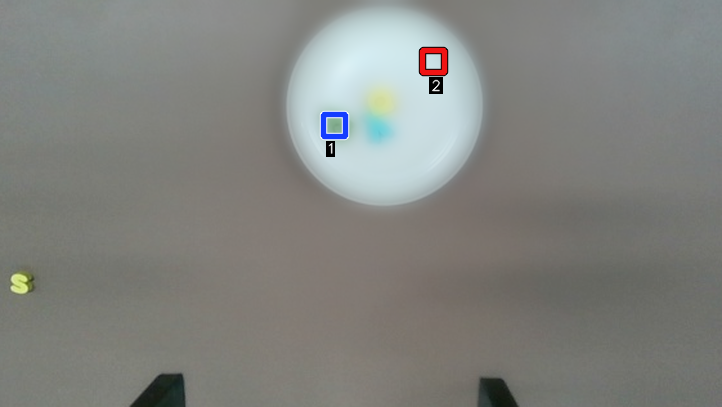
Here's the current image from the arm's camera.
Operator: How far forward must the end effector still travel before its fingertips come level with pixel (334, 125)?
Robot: 37.6 cm
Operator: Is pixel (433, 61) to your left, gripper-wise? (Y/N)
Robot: N
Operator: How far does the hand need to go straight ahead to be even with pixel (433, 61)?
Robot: 36.5 cm
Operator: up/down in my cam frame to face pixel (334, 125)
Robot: Up
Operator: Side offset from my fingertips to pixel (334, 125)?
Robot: Left by 2.1 cm
